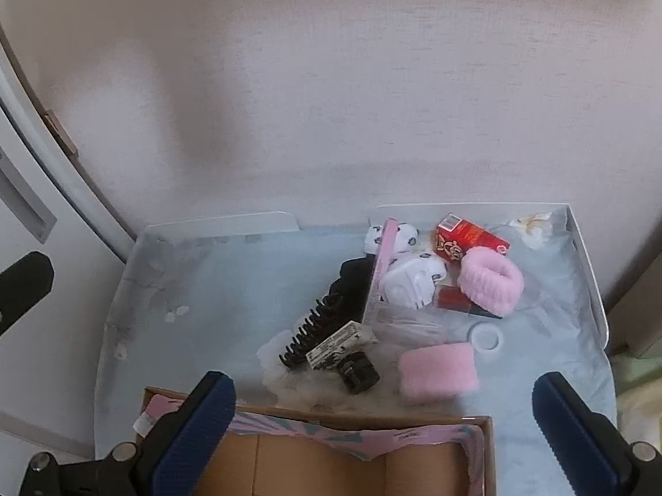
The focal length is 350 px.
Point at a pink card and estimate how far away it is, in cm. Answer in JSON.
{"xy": [377, 268], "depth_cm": 36.9}
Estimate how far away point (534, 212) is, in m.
0.412
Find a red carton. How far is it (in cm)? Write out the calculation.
Location: (470, 239)
Opposite edges: (461, 261), (478, 225)
Size in the image = √((478 - 461)² + (261 - 225)²) = 40 px
True size ≈ 4.5 cm
Distance = focal length · true size / size in the image = 350 · 4.5 / 40 = 39.4 cm
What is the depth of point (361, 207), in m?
0.433
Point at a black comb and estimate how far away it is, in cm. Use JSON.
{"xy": [309, 336], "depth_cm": 35.5}
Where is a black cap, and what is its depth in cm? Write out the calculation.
Location: (359, 372)
Opposite edges: (347, 355), (367, 390)
Size in the image = √((367 - 347)² + (390 - 355)²) = 40 px
True size ≈ 4.0 cm
Distance = focal length · true size / size in the image = 350 · 4.0 / 40 = 35.0 cm
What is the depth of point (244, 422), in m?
0.277
